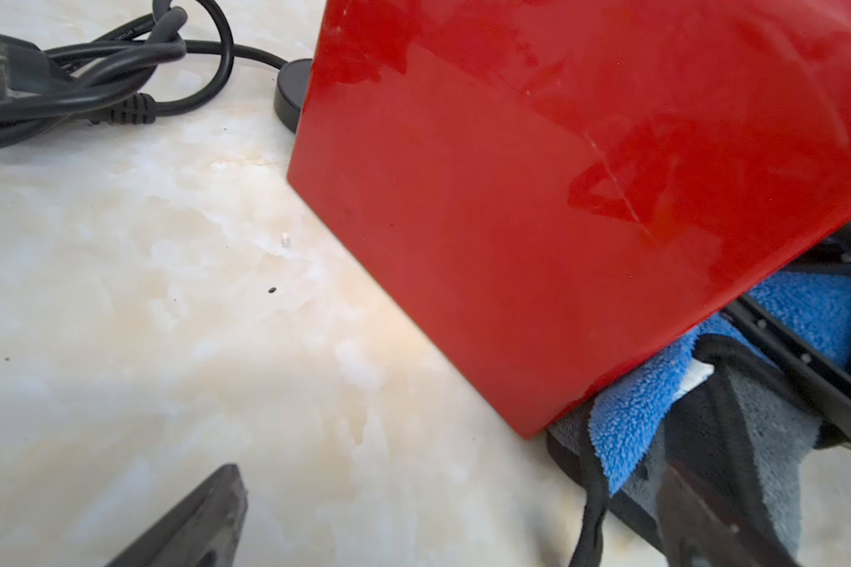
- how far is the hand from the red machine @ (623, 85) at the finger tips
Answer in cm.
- 10.6 cm.
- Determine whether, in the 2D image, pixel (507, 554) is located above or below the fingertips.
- Below.
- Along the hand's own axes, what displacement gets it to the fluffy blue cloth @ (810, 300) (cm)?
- 12.2 cm right; 0.9 cm up; 5.8 cm forward.
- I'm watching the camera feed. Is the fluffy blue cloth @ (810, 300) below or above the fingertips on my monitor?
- Above.
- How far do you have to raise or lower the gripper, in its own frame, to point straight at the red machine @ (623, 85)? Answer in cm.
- 7.4 cm up.
